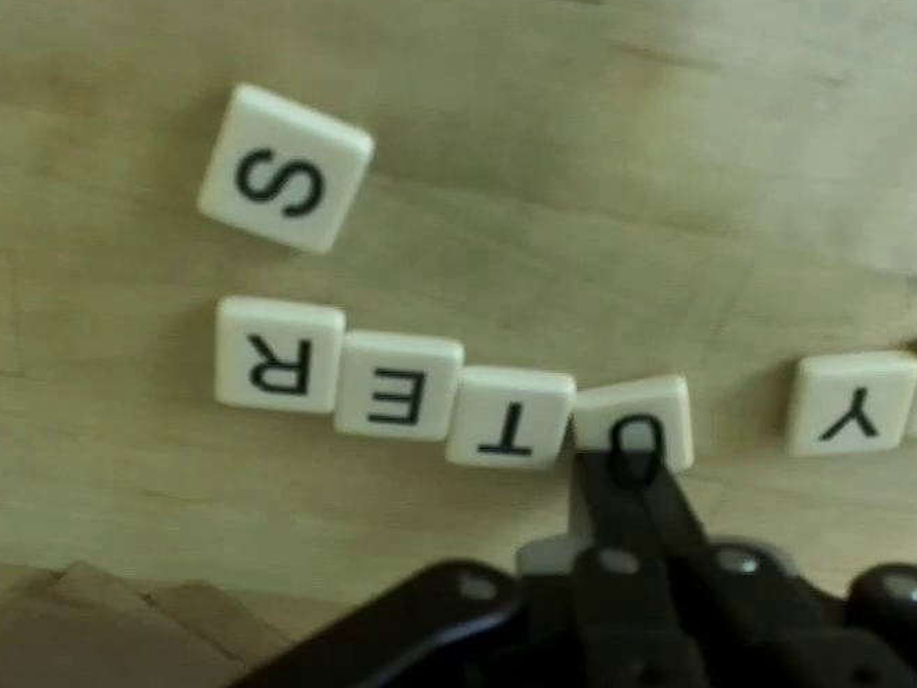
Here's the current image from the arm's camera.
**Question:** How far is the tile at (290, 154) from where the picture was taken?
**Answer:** 131 mm.

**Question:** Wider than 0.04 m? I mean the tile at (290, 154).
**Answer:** Nope.

